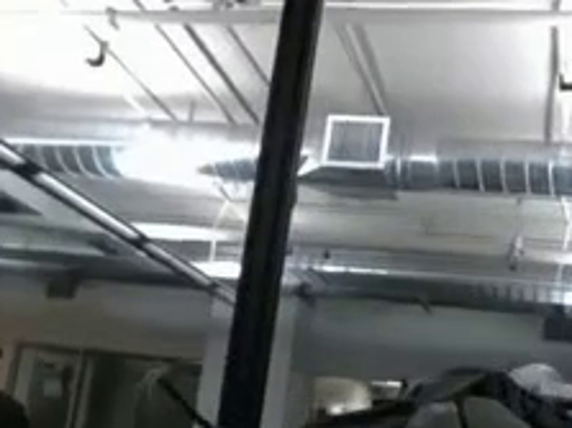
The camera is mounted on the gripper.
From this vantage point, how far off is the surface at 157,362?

466.4 cm

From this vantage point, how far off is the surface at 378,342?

464.9 cm

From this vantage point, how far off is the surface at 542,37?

315.6 cm

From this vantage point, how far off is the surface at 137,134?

399.1 cm

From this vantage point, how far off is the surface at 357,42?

339.2 cm

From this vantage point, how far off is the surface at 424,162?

380.9 cm

